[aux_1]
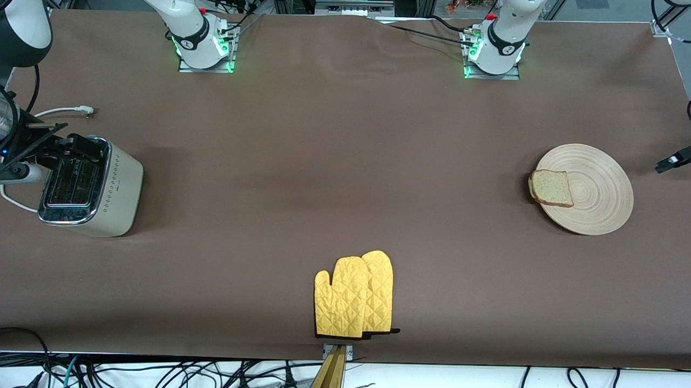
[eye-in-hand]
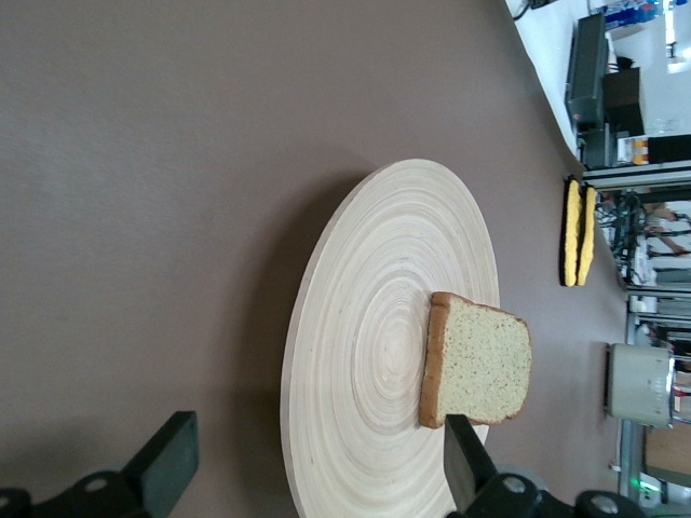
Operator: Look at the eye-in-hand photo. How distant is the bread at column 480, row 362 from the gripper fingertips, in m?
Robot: 0.261 metres.
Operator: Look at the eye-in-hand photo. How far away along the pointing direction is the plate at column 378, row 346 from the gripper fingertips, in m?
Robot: 0.152 metres.
